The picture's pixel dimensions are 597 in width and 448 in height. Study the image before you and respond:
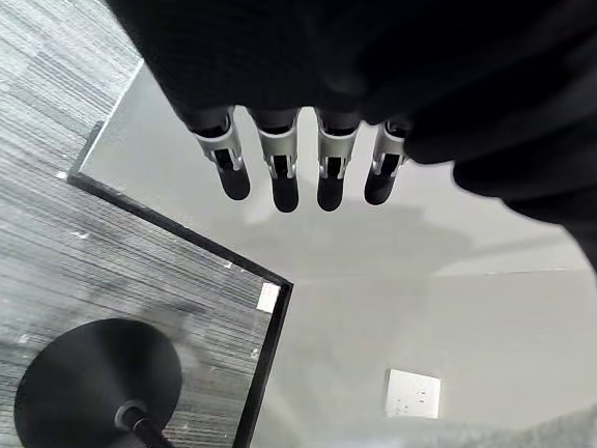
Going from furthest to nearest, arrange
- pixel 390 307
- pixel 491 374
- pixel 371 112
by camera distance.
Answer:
pixel 390 307 → pixel 491 374 → pixel 371 112

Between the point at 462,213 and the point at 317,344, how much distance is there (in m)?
0.526

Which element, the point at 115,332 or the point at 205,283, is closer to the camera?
the point at 115,332

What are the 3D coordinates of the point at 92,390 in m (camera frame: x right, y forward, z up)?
(-0.374, 0.572, -0.303)

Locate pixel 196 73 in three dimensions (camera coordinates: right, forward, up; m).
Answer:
(-0.022, 0.072, 0.032)

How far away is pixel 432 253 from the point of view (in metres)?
0.643

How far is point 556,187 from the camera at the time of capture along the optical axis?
0.295 ft

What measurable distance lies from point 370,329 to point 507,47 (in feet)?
2.560

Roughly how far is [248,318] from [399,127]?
0.880 meters

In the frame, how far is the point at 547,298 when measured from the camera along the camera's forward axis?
0.555 metres

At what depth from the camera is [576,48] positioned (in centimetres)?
6.4

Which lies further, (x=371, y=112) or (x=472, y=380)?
(x=472, y=380)

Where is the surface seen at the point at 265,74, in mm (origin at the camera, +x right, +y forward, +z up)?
(-7, 70, 31)

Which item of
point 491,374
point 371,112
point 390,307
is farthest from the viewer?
point 390,307

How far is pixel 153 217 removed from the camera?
0.785 metres

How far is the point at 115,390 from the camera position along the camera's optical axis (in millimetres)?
594

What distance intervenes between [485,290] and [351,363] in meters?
0.337

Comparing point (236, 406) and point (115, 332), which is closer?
point (115, 332)

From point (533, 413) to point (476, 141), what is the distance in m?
0.590

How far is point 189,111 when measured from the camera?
0.089 meters

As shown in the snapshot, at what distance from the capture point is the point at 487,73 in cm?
6.2

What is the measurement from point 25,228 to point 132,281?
221 mm

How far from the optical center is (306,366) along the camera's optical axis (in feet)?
2.777
